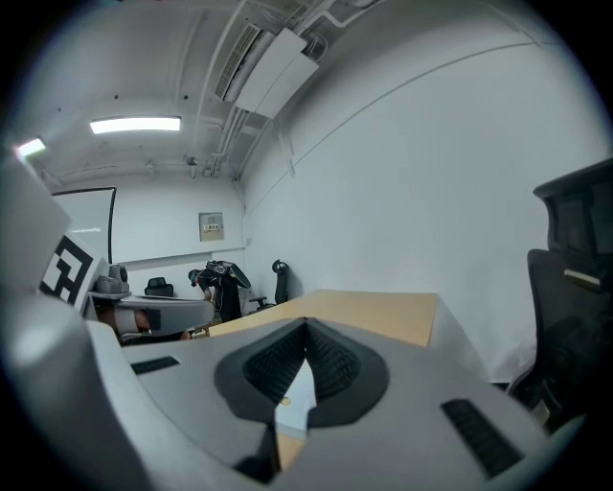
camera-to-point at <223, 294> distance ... 2.04 meters.
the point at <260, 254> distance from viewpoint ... 2.48 meters.
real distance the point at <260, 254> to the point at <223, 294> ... 0.91 meters.
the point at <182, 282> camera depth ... 2.14 meters.
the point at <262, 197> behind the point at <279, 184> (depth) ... 0.37 meters.
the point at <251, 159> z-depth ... 2.44 meters.
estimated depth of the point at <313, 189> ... 1.39 meters.
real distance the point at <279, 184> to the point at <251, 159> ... 1.24 meters.
